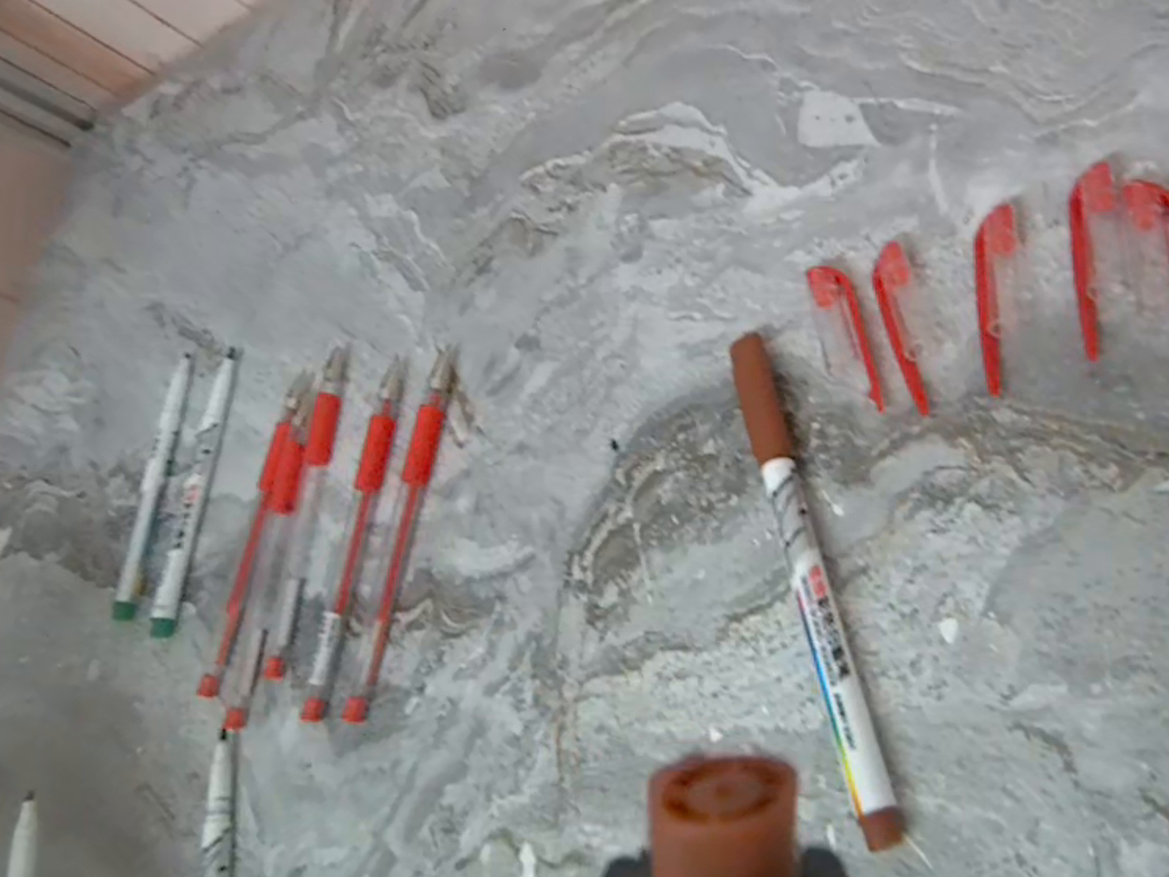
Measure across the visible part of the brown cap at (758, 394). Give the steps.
True size ≈ 3.8 cm
Opposite edges: (742, 336), (776, 458)
Apparent size = √((776 − 742)² + (458 − 336)²) = 127 px
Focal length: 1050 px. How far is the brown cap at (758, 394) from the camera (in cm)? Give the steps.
Distance from the camera = focal length × true size / apparent size = 1050 × 3.8 / 127 = 31.4 cm
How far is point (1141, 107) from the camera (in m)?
0.289
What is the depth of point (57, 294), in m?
0.725
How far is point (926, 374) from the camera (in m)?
0.300
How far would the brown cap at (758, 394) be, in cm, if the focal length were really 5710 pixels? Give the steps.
Distance from the camera = focal length × true size / apparent size = 5710 × 3.8 / 127 = 170.9 cm
